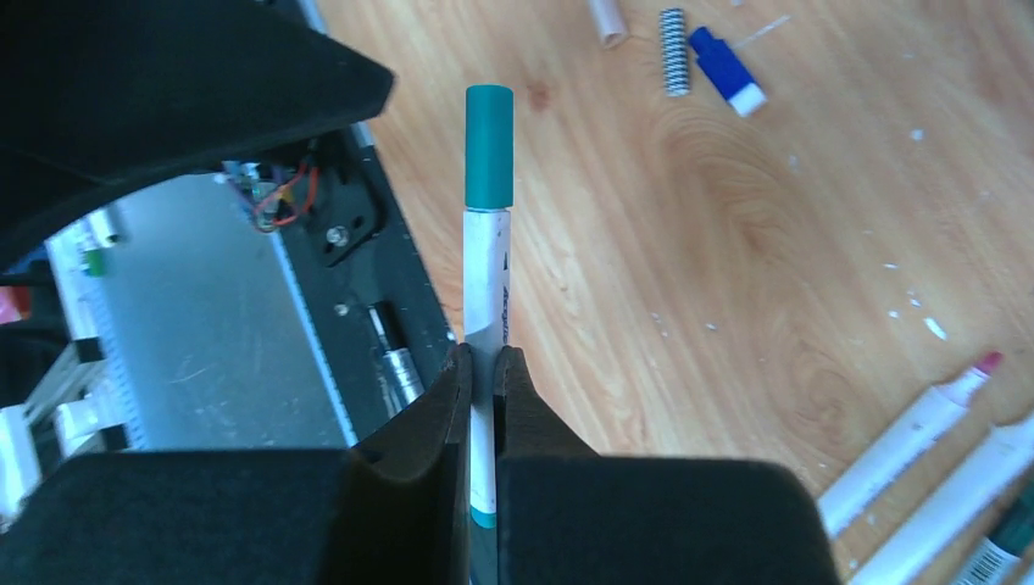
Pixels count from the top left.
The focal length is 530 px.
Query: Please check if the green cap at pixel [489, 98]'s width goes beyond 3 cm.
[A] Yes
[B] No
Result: [B]
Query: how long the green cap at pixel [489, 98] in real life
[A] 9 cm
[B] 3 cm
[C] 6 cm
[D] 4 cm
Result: [B]
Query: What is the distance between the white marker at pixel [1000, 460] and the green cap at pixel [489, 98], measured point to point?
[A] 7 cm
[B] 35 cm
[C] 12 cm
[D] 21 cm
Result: [D]
